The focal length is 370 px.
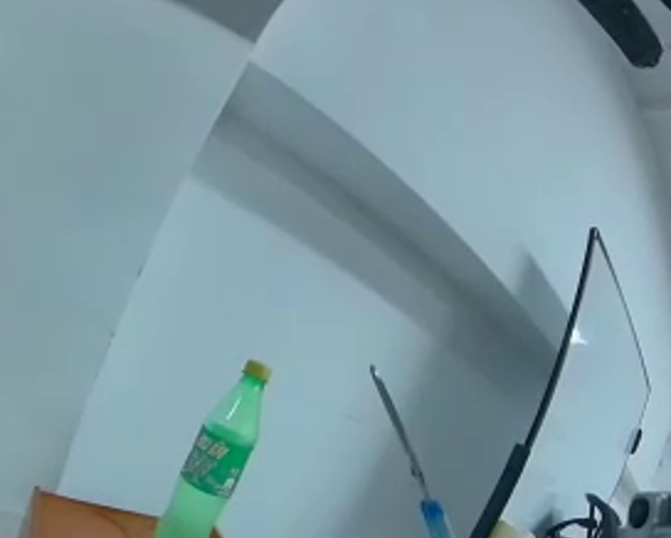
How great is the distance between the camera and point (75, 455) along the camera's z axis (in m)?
0.483

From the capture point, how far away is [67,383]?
35.4 cm

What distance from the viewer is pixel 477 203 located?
2.872 feet

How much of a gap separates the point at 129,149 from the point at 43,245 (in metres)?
0.160

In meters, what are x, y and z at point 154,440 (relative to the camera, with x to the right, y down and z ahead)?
(-0.327, 0.307, 0.574)

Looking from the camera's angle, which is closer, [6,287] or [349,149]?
[6,287]

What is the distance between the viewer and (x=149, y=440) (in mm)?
569

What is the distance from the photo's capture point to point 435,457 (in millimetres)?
1038

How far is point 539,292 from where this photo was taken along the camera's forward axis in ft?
3.422

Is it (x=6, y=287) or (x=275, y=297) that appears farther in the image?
(x=275, y=297)

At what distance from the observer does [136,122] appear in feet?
1.427

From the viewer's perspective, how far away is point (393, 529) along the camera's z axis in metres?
0.953

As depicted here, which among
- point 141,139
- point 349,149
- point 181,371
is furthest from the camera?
point 349,149

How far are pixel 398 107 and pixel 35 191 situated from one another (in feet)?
2.074

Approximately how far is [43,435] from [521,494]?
983 millimetres

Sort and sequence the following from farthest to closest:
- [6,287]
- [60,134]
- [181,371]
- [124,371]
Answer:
1. [181,371]
2. [124,371]
3. [60,134]
4. [6,287]

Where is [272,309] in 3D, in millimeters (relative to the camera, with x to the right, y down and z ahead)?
(-123, 78, 737)

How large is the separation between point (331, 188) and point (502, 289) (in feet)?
1.607

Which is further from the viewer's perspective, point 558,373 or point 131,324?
point 558,373

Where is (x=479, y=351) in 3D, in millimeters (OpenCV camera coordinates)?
(445, 232, 1136)

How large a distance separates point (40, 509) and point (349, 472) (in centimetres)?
74.9

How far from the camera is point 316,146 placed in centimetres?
73.6

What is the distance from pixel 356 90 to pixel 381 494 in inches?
37.60
